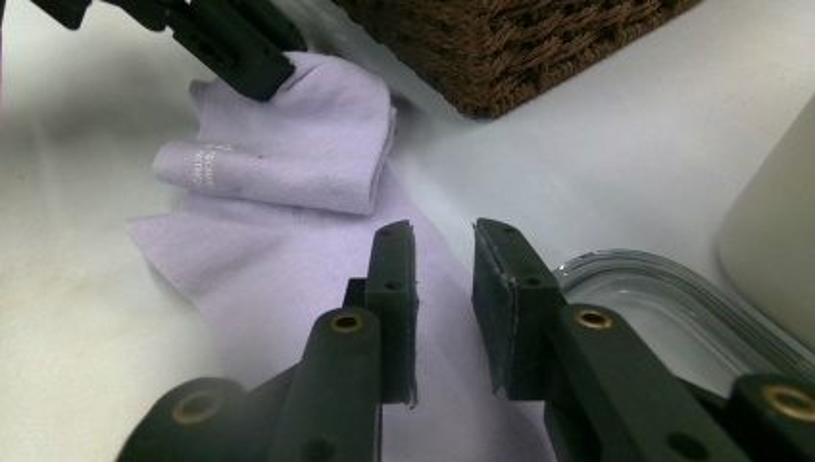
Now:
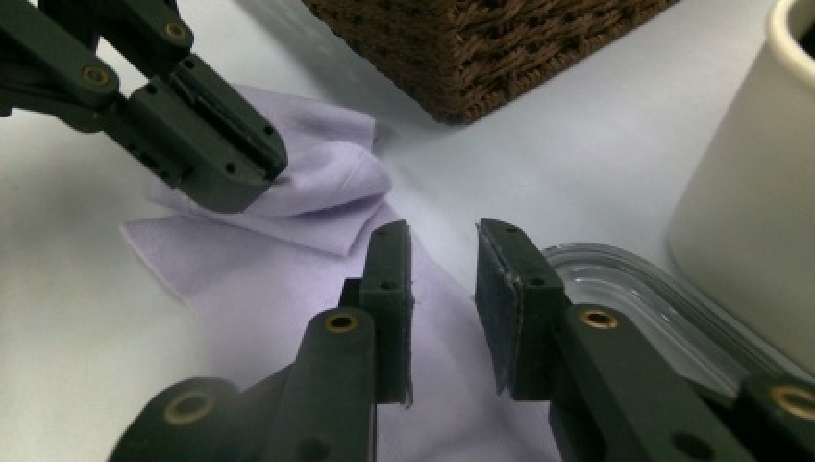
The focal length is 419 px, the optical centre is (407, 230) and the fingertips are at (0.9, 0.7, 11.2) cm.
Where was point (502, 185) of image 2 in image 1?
[532, 185]
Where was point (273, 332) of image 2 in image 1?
[281, 330]
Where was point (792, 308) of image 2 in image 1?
out of view
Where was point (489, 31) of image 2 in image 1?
[522, 18]
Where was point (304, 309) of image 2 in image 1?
[316, 307]
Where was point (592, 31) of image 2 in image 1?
[630, 20]
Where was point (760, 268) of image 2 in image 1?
out of view
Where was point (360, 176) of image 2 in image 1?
[381, 171]
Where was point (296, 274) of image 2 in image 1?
[309, 270]
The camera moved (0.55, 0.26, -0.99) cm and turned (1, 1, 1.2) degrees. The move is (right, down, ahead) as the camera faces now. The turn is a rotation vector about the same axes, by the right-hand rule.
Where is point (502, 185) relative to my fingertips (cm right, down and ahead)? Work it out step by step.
In image 1: (532, 185)
Lens distortion: small
Without the rotation = (532, 185) rotated by (-1, -1, -1.2) degrees = (523, 190)
Parallax in x = 523 - 502 = 21 px
Pixels from centre = 523 - 407 = 116 px
Depth = (focal length × move right - pixels from centre × move ahead) / parallax = (419 × 0.55 - 116 × (-0.99)) / 21 = (230.45 - (-114.84)) / 21 = 345.29 / 21 = 16.4 cm
Right of the camera = (x - centre x) × depth / focal length = (502 - 407) × 16.4 / 419 = 3.7 cm
Down from the camera = (y - centre y) × depth / focal length = (185 - 230) × 16.4 / 419 = -1.8 cm
Offset = (right, down, depth) - fingertips = (3.7, -1.8, 16.4) - (0.9, 0.7, 11.2) = (2.8, -2.5, 5.2) cm
Is that point where the fingertips would close? no
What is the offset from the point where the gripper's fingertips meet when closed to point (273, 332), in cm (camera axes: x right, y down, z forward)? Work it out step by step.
In image 1: (281, 330)
Lens distortion: small
Without the rotation = (281, 330) rotated by (-1, -1, -1.2) degrees = (275, 341)
Parallax in y = 341 - 332 = 9 px, too small to triangulate
Estimated depth ≈ 14.0 cm
Right of the camera = (x - centre x) × depth / focal length = (273 - 407) × 14.0 / 419 = -4.5 cm
Down from the camera = (y - centre y) × depth / focal length = (332 - 230) × 14.0 / 419 = 3.4 cm
Offset = (right, down, depth) - fingertips = (-4.5, 3.4, 14.0) - (0.9, 0.7, 11.2) = (-5.4, 2.7, 2.8) cm
Is that point where the fingertips would close? no
